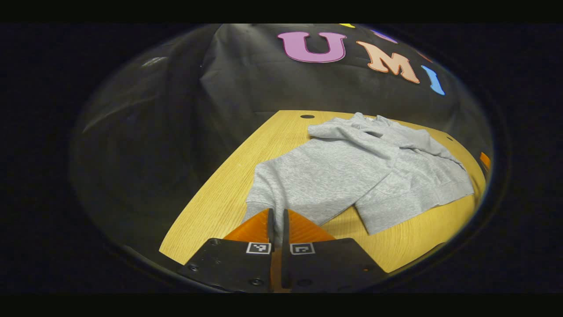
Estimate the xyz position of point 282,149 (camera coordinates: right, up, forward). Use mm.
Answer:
(2, 33, 309)

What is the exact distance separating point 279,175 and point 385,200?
0.565ft

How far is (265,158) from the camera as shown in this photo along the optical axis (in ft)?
0.925

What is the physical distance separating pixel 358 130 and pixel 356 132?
0.068 ft

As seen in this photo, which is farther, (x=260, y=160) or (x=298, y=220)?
(x=260, y=160)

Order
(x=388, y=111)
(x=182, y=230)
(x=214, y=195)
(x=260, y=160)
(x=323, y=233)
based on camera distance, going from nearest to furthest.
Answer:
(x=323, y=233)
(x=182, y=230)
(x=214, y=195)
(x=260, y=160)
(x=388, y=111)

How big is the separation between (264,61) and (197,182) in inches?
31.10

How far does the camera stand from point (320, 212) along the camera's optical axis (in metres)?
0.159

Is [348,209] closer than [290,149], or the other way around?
[348,209]

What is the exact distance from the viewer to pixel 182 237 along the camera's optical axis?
128mm

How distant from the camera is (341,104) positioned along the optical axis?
671 mm

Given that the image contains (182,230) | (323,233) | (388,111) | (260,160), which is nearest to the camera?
(323,233)

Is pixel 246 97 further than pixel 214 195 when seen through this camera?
Yes

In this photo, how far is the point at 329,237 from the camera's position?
87mm

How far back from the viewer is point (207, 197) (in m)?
0.193

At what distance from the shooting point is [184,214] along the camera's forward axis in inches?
6.42

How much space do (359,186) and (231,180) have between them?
20.7 cm

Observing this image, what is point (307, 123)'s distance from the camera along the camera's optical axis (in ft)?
1.567

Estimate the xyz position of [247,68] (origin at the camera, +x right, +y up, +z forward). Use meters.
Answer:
(-0.181, 0.563, 0.565)

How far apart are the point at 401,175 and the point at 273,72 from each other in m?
0.730

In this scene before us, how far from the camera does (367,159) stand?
9.53 inches

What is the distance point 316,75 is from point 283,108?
283 mm

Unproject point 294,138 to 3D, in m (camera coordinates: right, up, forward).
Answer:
(0.033, 0.069, 0.358)
